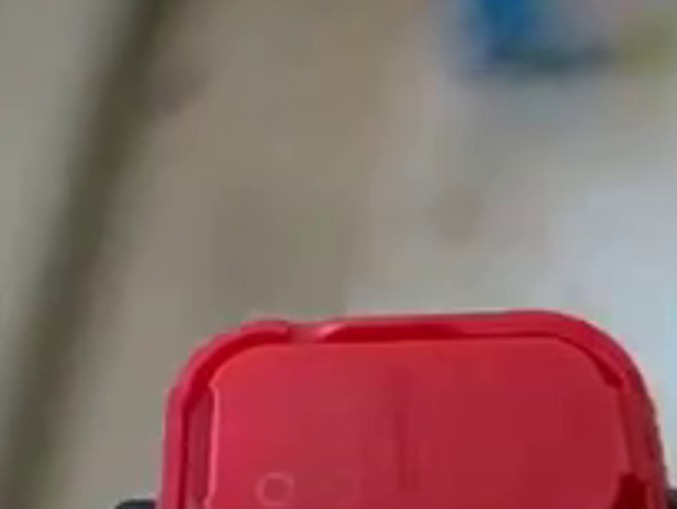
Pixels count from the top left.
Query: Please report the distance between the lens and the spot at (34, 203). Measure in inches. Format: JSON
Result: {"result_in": 10.9}
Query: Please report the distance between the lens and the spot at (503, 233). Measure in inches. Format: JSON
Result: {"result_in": 11.1}
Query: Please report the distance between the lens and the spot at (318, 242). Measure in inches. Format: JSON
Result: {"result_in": 11.7}
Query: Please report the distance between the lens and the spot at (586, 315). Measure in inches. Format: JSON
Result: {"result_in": 10.5}
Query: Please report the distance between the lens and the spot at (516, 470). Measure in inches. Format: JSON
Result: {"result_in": 3.6}
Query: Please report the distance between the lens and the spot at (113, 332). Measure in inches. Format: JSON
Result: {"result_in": 11.9}
